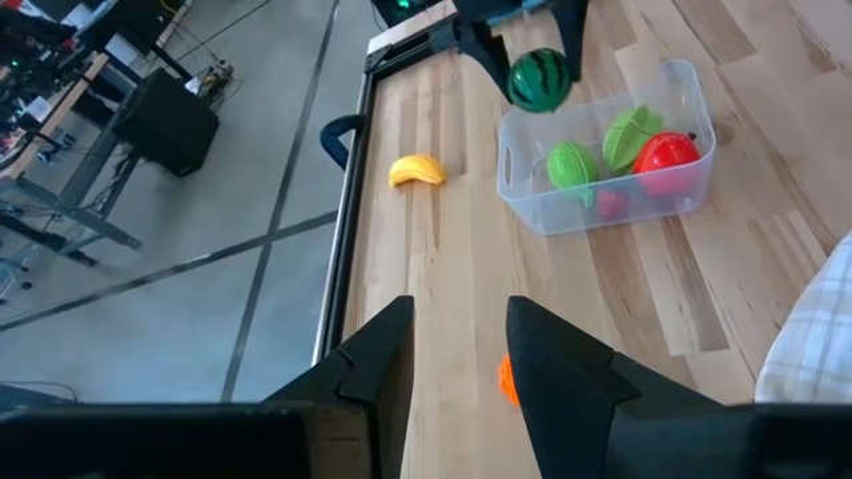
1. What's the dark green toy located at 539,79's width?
5.7 centimetres, roughly.
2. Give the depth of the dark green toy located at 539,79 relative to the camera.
Maybe 40.0 centimetres.
